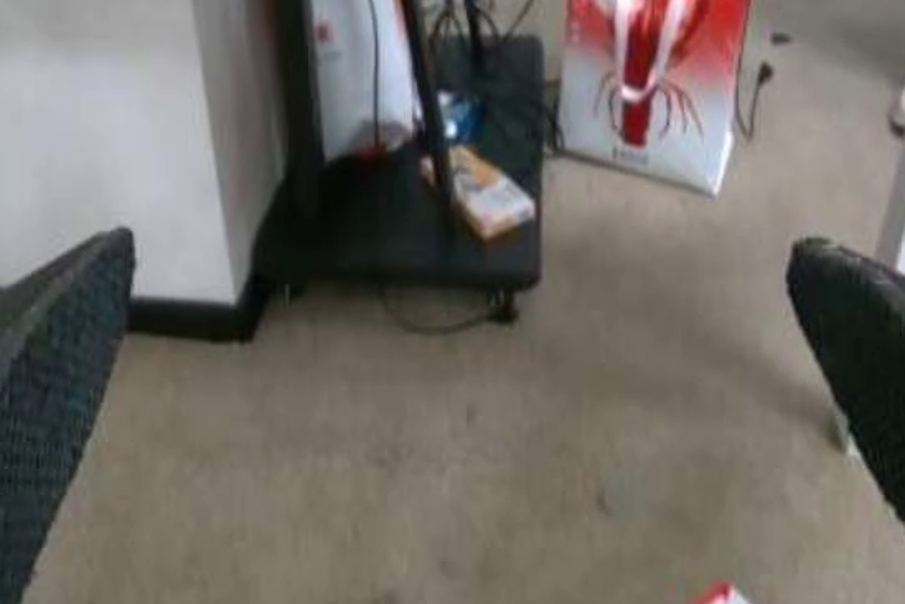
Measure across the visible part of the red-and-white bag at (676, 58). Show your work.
Physical size ≈ 27.9 cm
Edge pixels: (563, 44), (738, 66)
Apparent size = sqrt((738 - 563)^2 + (66 - 44)^2) = 176 px
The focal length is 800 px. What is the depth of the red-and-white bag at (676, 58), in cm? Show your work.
Distance from the camera = focal length * physical size / apparent size = 800 * 27.9 / 176 = 126.8 cm
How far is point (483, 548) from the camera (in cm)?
86.7
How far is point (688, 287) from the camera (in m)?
1.161
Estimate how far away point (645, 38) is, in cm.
128.1
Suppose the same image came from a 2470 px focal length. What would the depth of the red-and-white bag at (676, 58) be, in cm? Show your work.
Distance from the camera = focal length * physical size / apparent size = 2470 * 27.9 / 176 = 391.6 cm
